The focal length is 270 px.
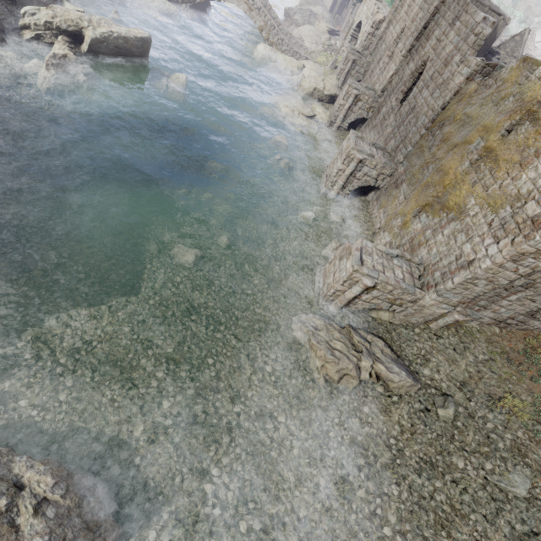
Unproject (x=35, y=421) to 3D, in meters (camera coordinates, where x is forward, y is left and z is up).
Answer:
(7.55, 6.57, -4.21)

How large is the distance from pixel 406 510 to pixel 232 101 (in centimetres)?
2887

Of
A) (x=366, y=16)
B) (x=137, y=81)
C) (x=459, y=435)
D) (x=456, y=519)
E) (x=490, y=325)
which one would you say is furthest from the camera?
(x=366, y=16)

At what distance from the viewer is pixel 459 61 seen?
47.0 ft

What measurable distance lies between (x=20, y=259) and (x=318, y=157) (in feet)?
63.7

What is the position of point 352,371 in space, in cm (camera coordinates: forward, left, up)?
(985, -300, -368)

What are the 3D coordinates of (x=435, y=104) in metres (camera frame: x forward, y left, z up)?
(14.57, -8.90, 8.95)

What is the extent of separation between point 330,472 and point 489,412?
667cm

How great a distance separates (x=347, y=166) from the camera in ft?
55.8

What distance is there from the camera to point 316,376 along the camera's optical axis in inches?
409

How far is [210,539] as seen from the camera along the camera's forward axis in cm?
718

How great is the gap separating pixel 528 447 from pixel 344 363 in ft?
23.3

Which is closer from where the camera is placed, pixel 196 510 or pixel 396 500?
pixel 196 510

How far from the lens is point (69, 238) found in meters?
11.4

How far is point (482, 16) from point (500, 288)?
1409 centimetres

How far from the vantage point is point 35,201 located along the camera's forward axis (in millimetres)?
11719

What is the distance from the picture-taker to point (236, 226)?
15.1 meters

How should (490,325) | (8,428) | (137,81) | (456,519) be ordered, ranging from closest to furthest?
(8,428), (456,519), (490,325), (137,81)

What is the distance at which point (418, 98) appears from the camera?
16953 millimetres

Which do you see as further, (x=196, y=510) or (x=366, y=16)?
(x=366, y=16)

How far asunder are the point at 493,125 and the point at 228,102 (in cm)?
2054

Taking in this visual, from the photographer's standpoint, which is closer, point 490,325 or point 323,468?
point 323,468

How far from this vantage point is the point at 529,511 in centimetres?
856
